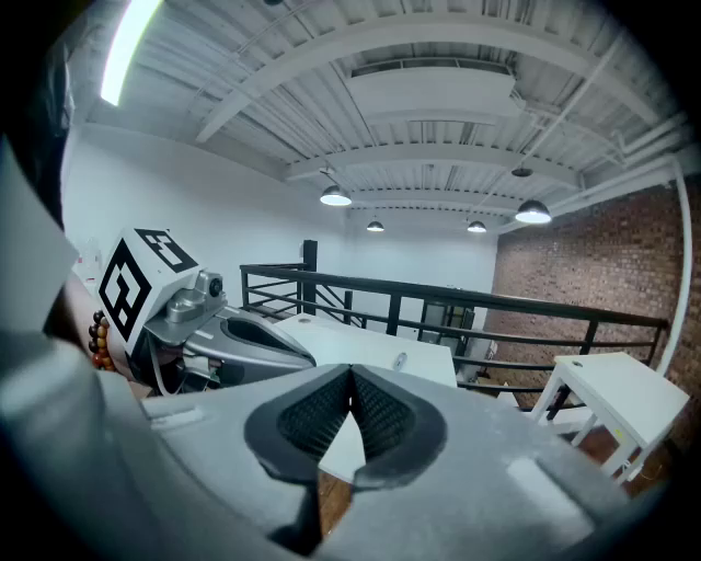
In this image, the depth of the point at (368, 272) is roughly 696.8 centimetres.
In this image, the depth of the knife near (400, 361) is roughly 57.4 centimetres.
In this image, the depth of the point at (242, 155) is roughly 256.3 centimetres.
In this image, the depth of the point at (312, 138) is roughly 260.1 centimetres.
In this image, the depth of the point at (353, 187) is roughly 509.0 centimetres.
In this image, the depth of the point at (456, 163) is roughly 234.3 centimetres.
